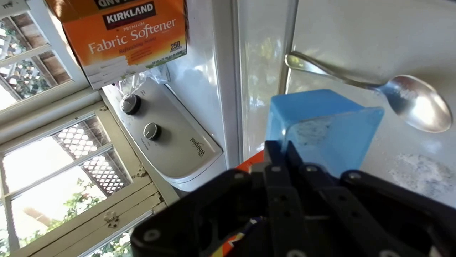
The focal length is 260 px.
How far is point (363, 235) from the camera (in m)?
0.077
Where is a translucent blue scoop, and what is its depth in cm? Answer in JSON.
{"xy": [317, 120], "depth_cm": 15.1}
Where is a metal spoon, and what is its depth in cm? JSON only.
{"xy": [418, 104], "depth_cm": 17.6}
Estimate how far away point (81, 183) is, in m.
1.096
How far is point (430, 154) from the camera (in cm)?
20.2
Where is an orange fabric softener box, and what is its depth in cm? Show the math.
Location: (125, 33)
Endpoints: (70, 44), (186, 44)
Apparent span = 186 − 70 = 116 px
True span ≈ 19.4 cm
Depth = focal length × true span / apparent span = 260 × 19.4 / 116 = 43.5 cm
